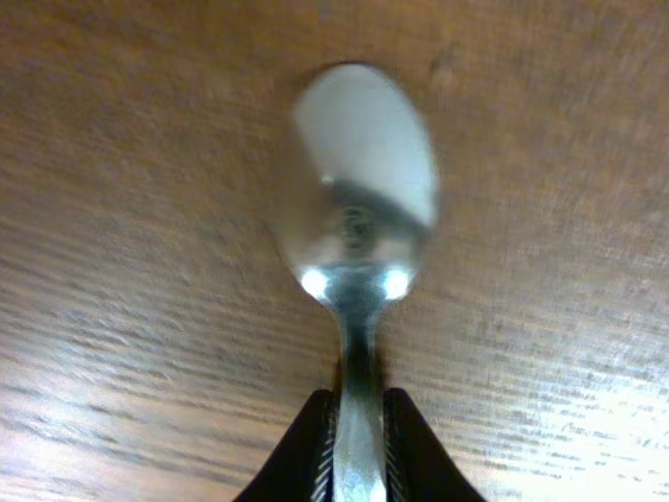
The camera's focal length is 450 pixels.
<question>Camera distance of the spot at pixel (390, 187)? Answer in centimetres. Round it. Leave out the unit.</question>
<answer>8</answer>
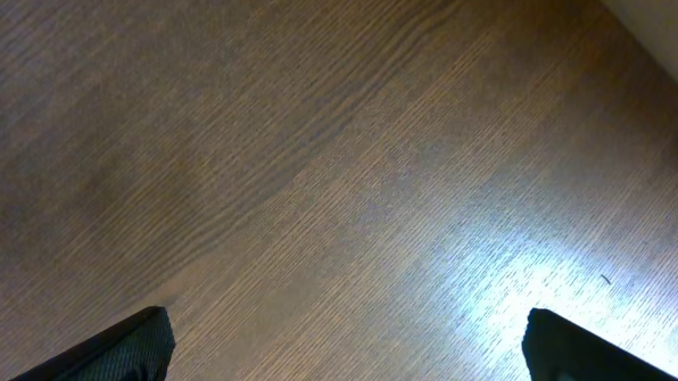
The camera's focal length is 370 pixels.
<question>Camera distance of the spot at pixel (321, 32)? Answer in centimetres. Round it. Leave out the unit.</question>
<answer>26</answer>
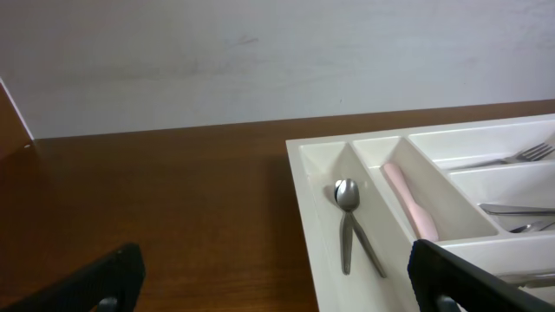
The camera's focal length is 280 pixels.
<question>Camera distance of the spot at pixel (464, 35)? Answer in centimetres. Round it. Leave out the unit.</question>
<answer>55</answer>
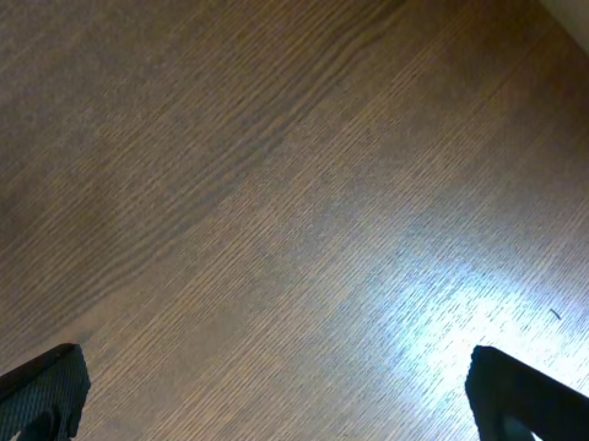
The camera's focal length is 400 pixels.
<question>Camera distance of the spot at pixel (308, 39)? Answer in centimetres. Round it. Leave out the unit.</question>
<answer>26</answer>
